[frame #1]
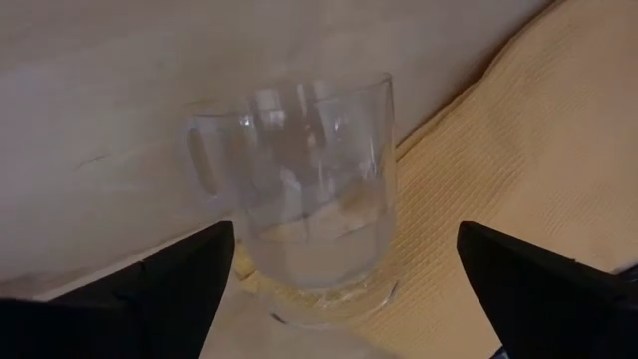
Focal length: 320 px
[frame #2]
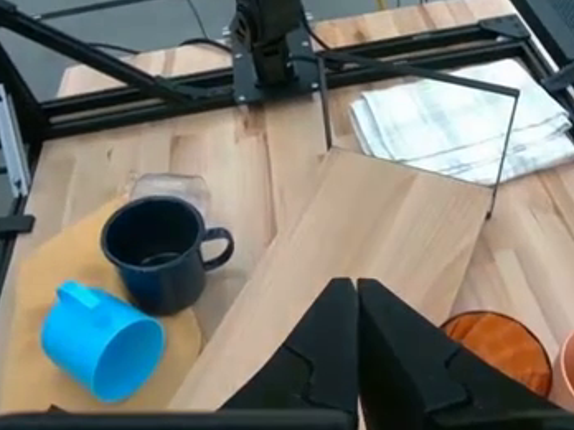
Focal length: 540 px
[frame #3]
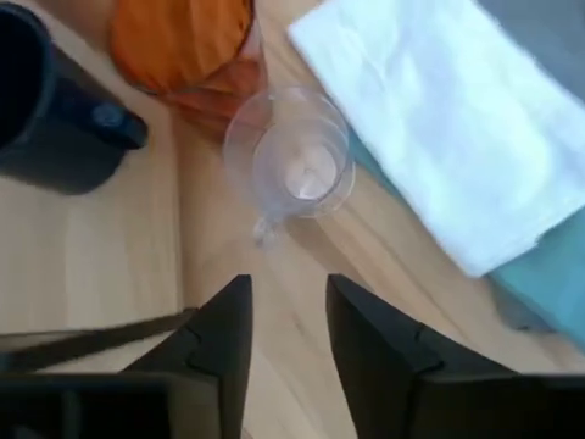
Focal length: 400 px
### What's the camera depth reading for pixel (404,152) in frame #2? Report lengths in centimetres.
65.7 centimeters.

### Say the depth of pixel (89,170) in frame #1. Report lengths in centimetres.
14.5 centimeters.

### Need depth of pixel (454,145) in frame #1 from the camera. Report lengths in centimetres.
17.6 centimeters.

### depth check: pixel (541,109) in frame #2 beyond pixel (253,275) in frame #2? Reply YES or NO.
YES.

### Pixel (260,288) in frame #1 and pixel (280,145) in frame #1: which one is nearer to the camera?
Pixel (280,145) in frame #1.

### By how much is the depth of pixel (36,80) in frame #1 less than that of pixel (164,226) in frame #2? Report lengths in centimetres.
46.0 centimeters.

